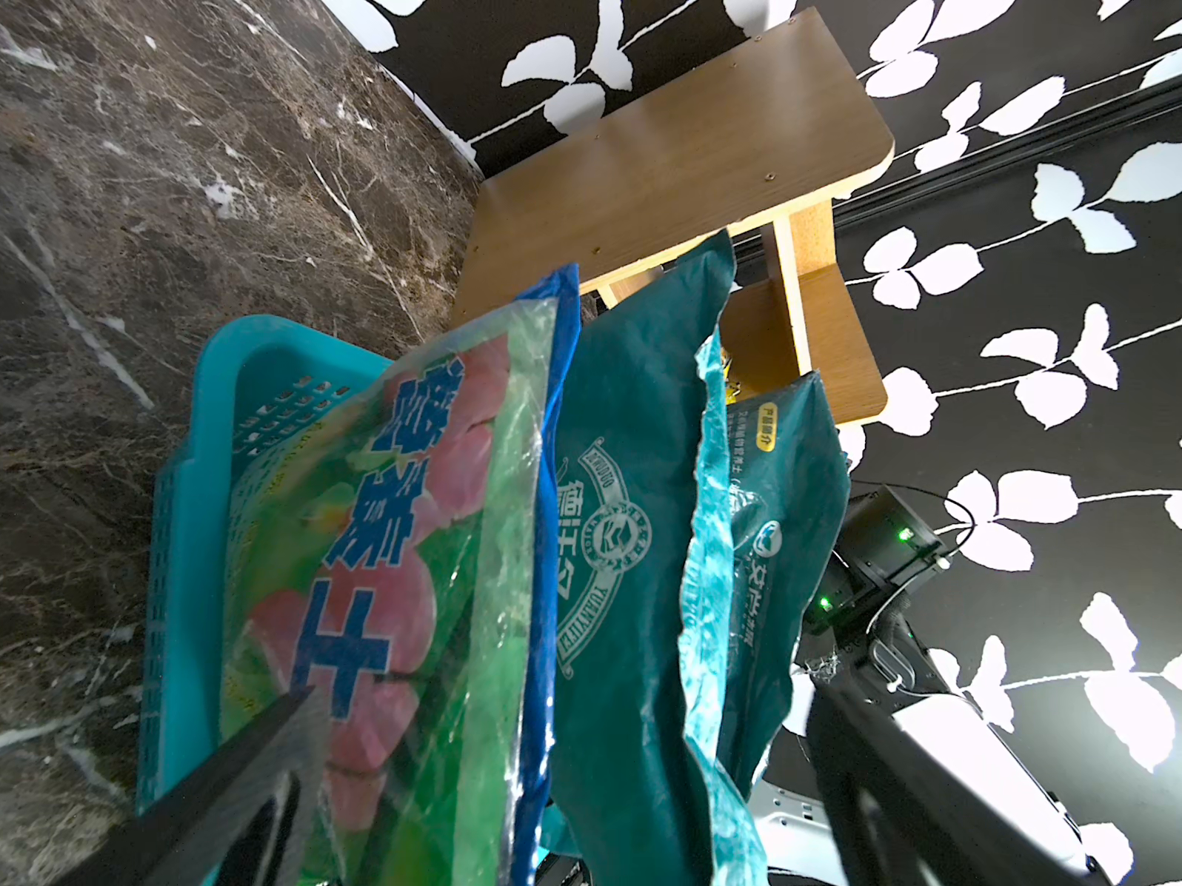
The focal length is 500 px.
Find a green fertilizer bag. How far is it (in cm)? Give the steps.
Position in the image: (788, 460)
Edge pixels: (780, 726), (790, 385)
Size in the image = √((790 − 780)² + (726 − 385)²) = 341 px
Actual size ≈ 14.9 cm
Distance from the camera = focal length × actual size / size in the image = 500 × 14.9 / 341 = 21.8 cm
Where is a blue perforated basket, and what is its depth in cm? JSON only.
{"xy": [275, 371], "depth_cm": 21.5}
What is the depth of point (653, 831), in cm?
12.6
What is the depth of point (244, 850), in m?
0.078
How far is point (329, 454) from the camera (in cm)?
14.7
